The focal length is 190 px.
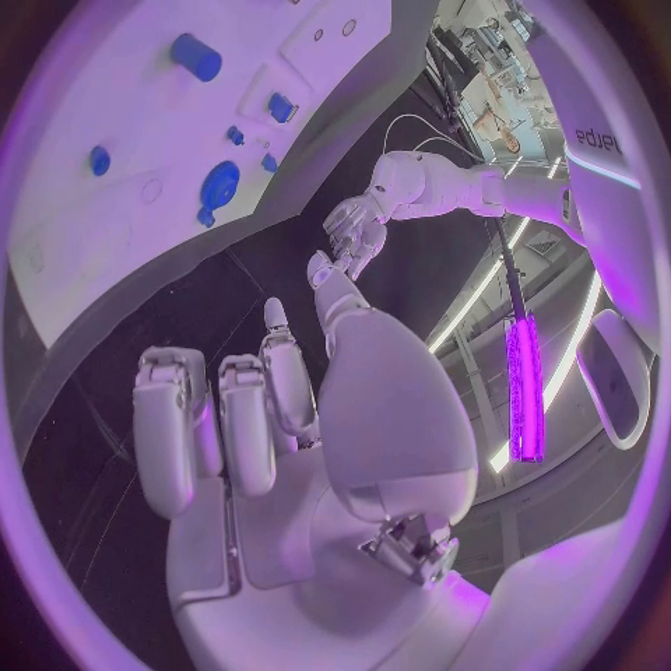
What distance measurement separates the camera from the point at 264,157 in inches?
9.59

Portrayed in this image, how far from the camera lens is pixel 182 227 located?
193 millimetres

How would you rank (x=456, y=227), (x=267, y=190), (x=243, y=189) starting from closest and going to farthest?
1. (x=243, y=189)
2. (x=267, y=190)
3. (x=456, y=227)

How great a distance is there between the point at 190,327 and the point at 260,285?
1.416 feet

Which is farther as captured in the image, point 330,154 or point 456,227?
point 456,227

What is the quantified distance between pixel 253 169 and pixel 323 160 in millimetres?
318

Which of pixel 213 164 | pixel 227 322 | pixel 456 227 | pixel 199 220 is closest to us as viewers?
pixel 213 164

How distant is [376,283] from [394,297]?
148 millimetres

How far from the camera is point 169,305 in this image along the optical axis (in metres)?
0.60

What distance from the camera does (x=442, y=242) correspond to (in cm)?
105.9

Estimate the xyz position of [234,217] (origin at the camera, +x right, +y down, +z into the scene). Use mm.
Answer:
(-186, -186, 315)

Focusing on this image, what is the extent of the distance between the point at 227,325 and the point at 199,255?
0.56m

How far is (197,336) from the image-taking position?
0.68 m

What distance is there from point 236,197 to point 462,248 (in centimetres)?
141.4

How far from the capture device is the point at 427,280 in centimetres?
112.7

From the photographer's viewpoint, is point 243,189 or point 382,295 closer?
point 243,189

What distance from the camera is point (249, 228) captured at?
0.42 m

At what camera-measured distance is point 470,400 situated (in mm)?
2170

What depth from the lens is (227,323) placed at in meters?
0.80

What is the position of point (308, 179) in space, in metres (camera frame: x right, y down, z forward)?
(-0.065, -0.390, 0.510)

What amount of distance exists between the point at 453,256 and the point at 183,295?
1.58 meters

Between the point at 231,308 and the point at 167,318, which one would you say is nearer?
the point at 167,318

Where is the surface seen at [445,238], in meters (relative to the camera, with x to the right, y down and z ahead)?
(0.770, -0.518, 1.049)
